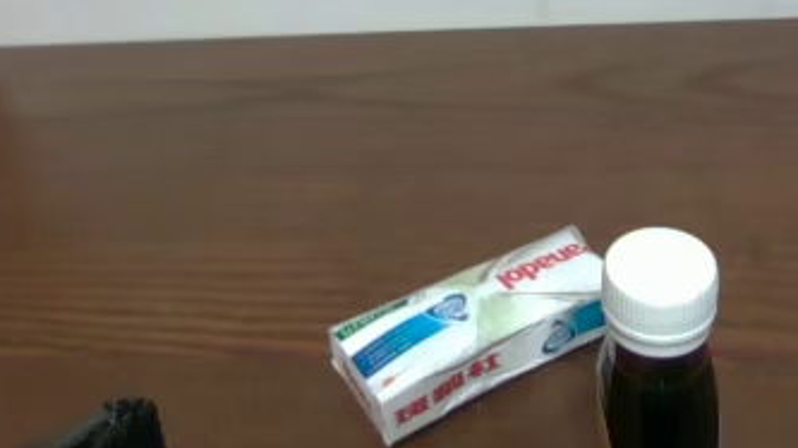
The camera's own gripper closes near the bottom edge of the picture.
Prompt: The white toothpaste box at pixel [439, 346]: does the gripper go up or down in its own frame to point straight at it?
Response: down

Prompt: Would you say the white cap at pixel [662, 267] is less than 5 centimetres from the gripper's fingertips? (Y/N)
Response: N

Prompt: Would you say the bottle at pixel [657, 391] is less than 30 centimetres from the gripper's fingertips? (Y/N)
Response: Y

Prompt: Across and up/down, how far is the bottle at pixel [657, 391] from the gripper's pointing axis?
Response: 3.7 centimetres to the right, 7.0 centimetres down

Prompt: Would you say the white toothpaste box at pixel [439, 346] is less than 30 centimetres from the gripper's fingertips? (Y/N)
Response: Y

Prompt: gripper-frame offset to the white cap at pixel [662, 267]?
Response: 3.7 centimetres to the right, 3.9 centimetres down, 9.4 centimetres forward

